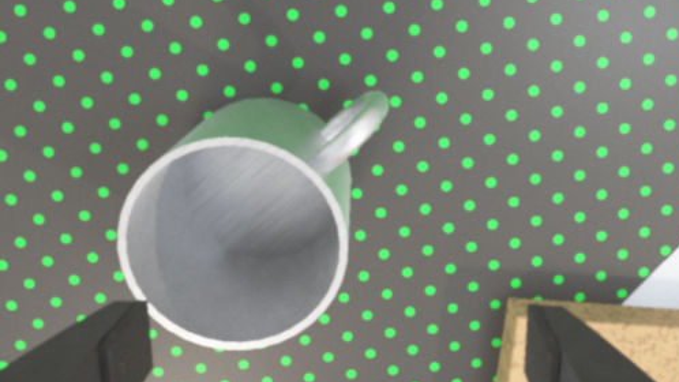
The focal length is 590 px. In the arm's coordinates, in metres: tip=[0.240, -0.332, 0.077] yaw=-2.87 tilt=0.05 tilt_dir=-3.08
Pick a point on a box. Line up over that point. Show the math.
Box: at (667, 349)
Going straight down, the gripper lands at: (349, 154)
Gap right in the image ≈ 0.169 m
Gap up in the image ≈ -0.124 m
Image right, in the arm's axes = (cos(yaw), sin(yaw)) = (cos(-2.87), sin(-2.87)) = (-0.963, -0.268)
Image up, in the arm's axes = (-sin(yaw), cos(yaw)) = (0.268, -0.963)
Move = gap right * image right + gap up * image up = 0.169 * (-0.963, -0.268) + (-0.124) * (0.268, -0.963) = (-0.196, 0.074) m
New position = tip + move = (0.240, -0.332) + (-0.196, 0.074) = (0.044, -0.258) m
Length of the move = sqrt((-0.196)^2 + 0.074^2) = 0.210 m
Lined up before the move (within 0.02 m)? 0.210 >= 0.02, so no
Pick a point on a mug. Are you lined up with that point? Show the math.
Mug: at (246, 221)
Going straight down, the gripper lands at: (349, 154)
Gap right in the image ≈ -0.056 m
Gap up in the image ≈ -0.056 m
Image right, in the arm's axes = (cos(yaw), sin(yaw)) = (cos(-2.87), sin(-2.87)) = (-0.963, -0.268)
Image up, in the arm's axes = (-sin(yaw), cos(yaw)) = (0.268, -0.963)
Move = gap right * image right + gap up * image up = -0.056 * (-0.963, -0.268) + (-0.056) * (0.268, -0.963) = (0.039, 0.069) m
New position = tip + move = (0.240, -0.332) + (0.039, 0.069) = (0.279, -0.263) m
Length of the move = sqrt(0.039^2 + 0.069^2) = 0.079 m
Lined up (within 0.02 m)? 0.079 >= 0.02, so no
